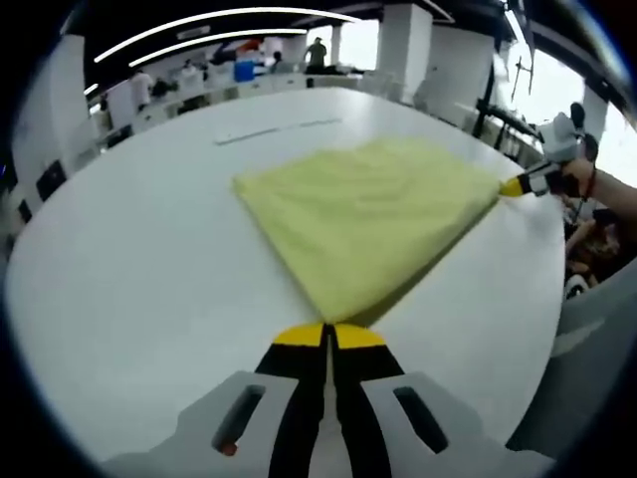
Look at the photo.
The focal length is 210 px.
The scene depth at the pale yellow garment near (363, 214) is 18.9 cm.
The distance separating the point at (349, 320) and the pale yellow garment near (363, 214) is roughly 9.7 cm.
The vector from the point at (401, 336) to the point at (358, 187) has a length of 15.4 cm.
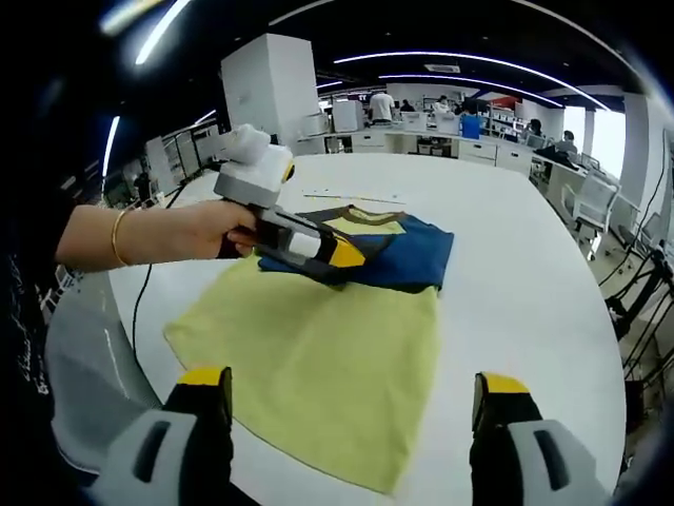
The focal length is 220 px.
The scene depth at the colour-block T-shirt near (316, 348) is 22.8 cm.
The distance separating the point at (470, 166) and the colour-block T-shirt near (316, 348) is roughly 92.5 cm.
The vector from the point at (504, 192) to the point at (493, 388) has a length of 68.6 cm.
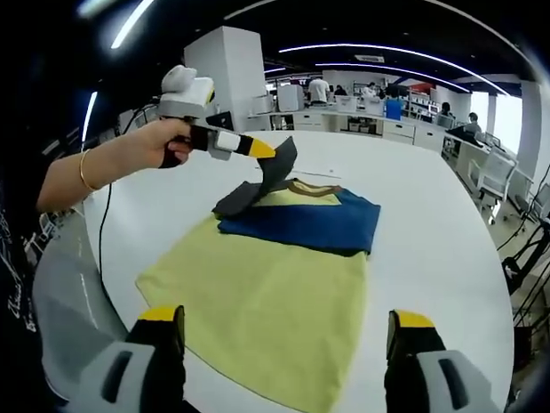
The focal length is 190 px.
The scene depth at the T-shirt near (273, 280) is 25.1 cm.
The distance separating the white counter near (433, 218) and the T-shirt near (273, 280) is roughly 36.7 cm.
The vector from the point at (373, 154) to the point at (284, 71) has a length of 683.0 cm.
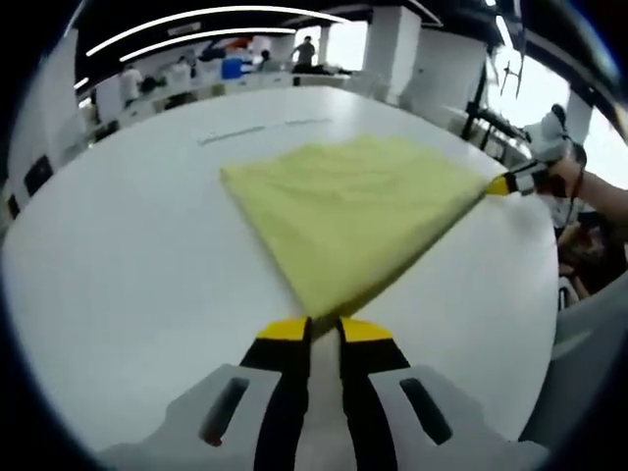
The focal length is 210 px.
The scene depth at the point at (328, 141) is 32.2 cm.
The distance separating the point at (410, 196) and the yellow cloth near (353, 211) is roughly 8.0 cm.
The vector from the point at (328, 141) to the point at (357, 59) has a length of 534.2 cm.
